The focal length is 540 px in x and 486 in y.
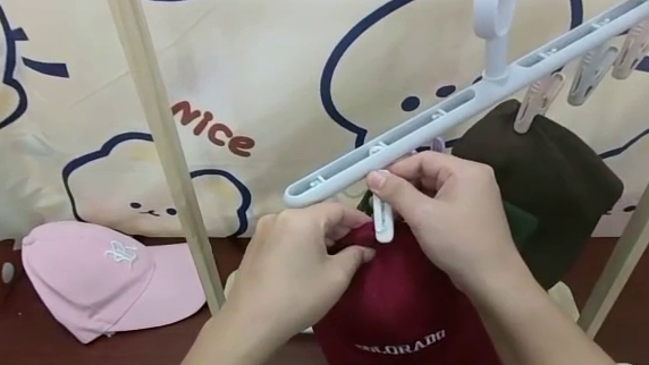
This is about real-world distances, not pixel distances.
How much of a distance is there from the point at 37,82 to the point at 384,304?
1.518 ft

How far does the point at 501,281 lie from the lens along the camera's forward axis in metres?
0.33

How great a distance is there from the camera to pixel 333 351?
482 mm

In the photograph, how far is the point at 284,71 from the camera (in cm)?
56.6

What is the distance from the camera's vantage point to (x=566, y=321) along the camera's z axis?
32.4 centimetres

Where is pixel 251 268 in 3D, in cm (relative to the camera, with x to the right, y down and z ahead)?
(-4.7, 6.2, 34.3)

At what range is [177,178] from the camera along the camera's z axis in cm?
48.0

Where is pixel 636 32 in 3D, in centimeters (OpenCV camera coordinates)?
(26.5, -14.0, 48.3)

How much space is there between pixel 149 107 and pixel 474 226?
0.26 metres

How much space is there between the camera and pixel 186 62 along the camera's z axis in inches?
22.55

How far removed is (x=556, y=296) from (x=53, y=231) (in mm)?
623

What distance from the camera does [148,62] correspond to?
16.41 inches

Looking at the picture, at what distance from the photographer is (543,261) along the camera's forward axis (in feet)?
1.71

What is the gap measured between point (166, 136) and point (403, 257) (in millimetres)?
222

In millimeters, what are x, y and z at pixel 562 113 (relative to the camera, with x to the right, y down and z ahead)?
(262, -82, 613)

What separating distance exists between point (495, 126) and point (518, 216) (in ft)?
0.31

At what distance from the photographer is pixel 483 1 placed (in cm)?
35.8
